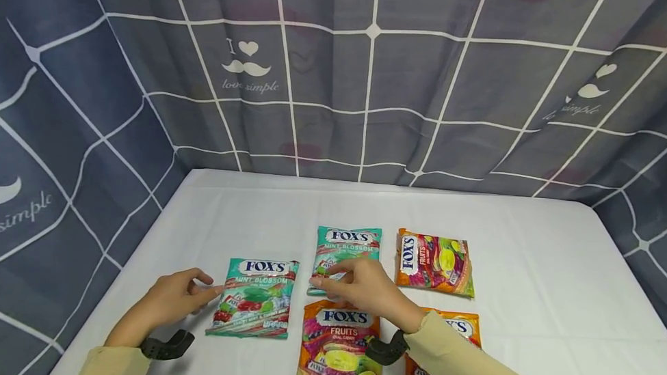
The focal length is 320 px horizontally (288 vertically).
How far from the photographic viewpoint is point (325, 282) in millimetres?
482

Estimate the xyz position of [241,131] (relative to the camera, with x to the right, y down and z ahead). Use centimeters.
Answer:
(-20.7, -14.2, 70.9)

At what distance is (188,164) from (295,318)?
0.537 metres

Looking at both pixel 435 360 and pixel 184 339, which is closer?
pixel 435 360

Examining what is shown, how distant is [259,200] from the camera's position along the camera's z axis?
75.6cm

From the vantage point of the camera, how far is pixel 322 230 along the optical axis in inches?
26.82

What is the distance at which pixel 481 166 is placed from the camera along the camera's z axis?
68.7 cm

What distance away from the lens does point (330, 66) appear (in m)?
0.544

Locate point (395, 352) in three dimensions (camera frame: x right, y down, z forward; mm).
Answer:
(80, 233, 408)

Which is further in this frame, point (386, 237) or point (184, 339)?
point (386, 237)

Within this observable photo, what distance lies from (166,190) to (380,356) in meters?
0.595

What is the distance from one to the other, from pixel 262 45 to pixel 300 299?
1.646ft

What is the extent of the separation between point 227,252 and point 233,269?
0.169ft

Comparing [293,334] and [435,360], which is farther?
[293,334]

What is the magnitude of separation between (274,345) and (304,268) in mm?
151

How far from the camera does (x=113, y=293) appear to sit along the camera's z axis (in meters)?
0.586

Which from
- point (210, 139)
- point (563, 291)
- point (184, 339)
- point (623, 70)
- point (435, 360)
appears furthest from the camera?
point (210, 139)

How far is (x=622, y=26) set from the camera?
424 mm

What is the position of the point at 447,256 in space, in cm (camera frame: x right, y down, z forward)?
(22.4, 15.1, 62.1)

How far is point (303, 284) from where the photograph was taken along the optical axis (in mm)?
598

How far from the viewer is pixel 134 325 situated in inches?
16.14

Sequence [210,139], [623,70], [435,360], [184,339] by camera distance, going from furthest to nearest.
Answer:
[210,139] > [623,70] > [184,339] > [435,360]

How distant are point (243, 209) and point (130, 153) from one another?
0.254 m
